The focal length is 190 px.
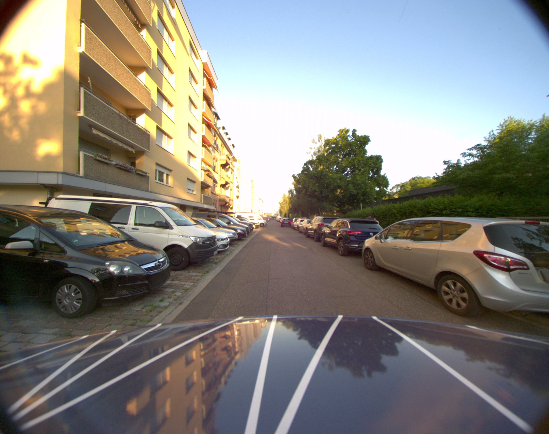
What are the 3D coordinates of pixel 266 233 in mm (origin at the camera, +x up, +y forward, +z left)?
(-1497, 20110, 895)

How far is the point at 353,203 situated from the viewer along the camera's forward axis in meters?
24.4

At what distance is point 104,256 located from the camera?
132 inches

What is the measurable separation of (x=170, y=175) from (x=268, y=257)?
13.0 metres

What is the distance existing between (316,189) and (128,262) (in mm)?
22046

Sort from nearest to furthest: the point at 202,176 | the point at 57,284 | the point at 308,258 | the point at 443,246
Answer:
the point at 57,284, the point at 443,246, the point at 308,258, the point at 202,176

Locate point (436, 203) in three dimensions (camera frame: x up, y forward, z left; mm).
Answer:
(762, 9592, -8023)

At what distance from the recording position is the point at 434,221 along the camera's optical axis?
9.80 m

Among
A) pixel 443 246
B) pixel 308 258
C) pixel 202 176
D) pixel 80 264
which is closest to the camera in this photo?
pixel 80 264

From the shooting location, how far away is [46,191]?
24.5 ft

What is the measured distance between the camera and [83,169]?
8384 millimetres

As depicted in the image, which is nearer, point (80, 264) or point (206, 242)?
point (80, 264)

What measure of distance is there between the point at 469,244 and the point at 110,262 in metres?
5.89

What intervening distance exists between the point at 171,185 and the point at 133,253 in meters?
14.2

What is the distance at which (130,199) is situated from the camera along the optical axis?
11714mm

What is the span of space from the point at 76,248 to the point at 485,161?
55.3 feet

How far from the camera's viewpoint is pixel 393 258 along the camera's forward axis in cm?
455

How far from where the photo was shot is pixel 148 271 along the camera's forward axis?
358 cm

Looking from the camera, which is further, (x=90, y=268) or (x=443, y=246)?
(x=443, y=246)

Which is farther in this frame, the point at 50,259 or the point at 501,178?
the point at 501,178

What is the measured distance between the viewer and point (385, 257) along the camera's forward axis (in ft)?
15.9

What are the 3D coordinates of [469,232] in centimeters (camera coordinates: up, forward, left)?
(-22, 310, -313)

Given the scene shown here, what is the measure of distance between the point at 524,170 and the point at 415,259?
32.4 ft
